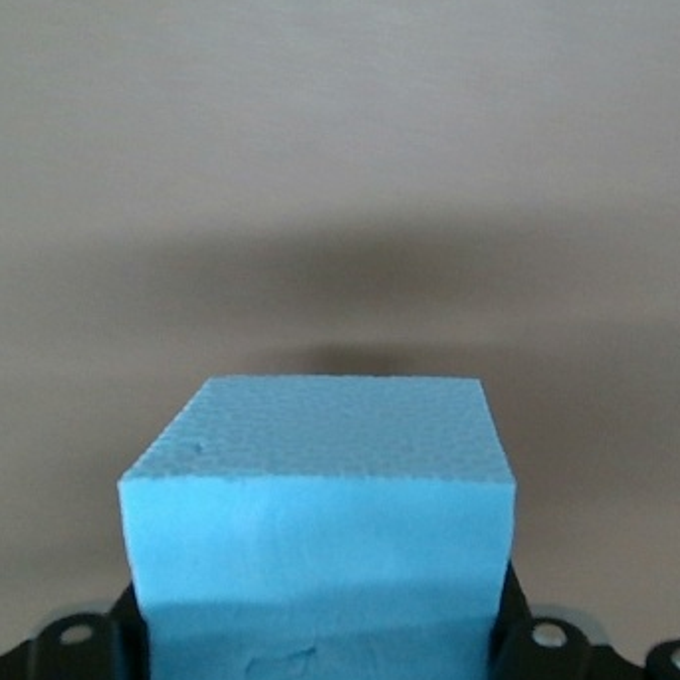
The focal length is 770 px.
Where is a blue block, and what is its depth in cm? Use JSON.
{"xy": [318, 524], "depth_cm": 11.8}
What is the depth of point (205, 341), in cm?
24.4
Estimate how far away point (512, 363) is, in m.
0.246
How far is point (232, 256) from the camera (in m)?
0.238
